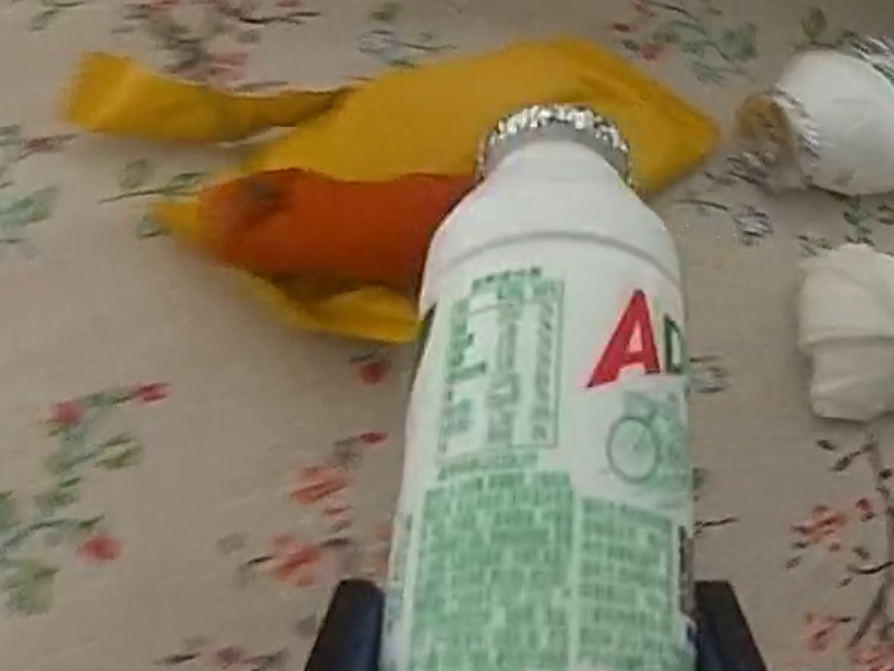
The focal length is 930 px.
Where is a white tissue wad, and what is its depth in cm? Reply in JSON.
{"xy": [867, 330], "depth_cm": 19.6}
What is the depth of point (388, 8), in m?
0.240
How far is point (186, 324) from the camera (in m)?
0.191
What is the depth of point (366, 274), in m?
0.181
